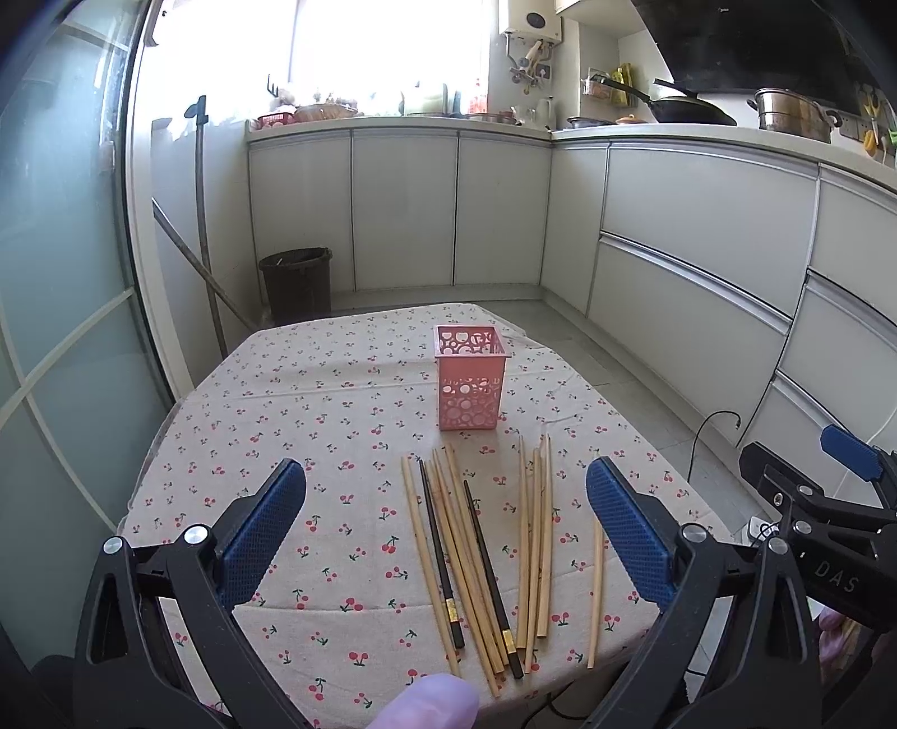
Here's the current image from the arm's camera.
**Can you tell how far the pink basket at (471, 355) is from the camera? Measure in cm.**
34.4 cm

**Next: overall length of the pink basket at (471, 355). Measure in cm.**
12.0 cm

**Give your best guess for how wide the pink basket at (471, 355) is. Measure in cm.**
6.7 cm

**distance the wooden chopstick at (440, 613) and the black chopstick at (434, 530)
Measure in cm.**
8.0 cm

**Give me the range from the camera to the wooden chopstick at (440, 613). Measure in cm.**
20.9 cm

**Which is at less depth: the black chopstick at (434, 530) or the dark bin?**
The black chopstick

